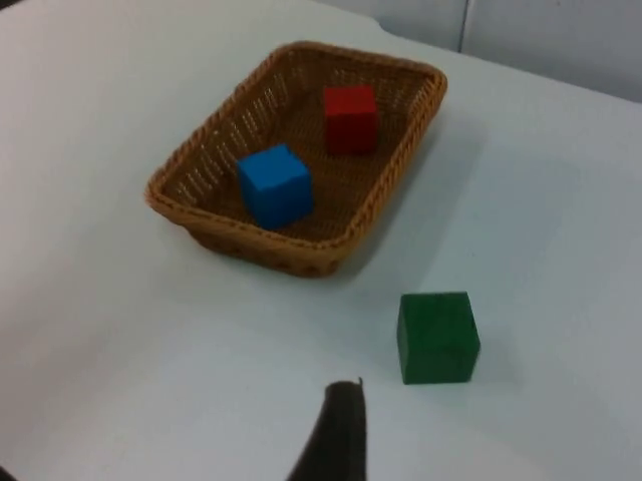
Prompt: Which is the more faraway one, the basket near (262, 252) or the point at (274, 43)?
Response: the point at (274, 43)

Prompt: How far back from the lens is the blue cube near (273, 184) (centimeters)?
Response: roughly 52 cm

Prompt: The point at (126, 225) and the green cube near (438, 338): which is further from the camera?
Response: the point at (126, 225)

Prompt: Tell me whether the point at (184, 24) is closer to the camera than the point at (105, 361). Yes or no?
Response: no

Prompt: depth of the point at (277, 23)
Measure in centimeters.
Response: roughly 85 cm

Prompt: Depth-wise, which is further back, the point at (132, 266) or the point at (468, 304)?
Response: the point at (132, 266)

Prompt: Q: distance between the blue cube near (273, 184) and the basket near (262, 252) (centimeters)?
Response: roughly 6 cm

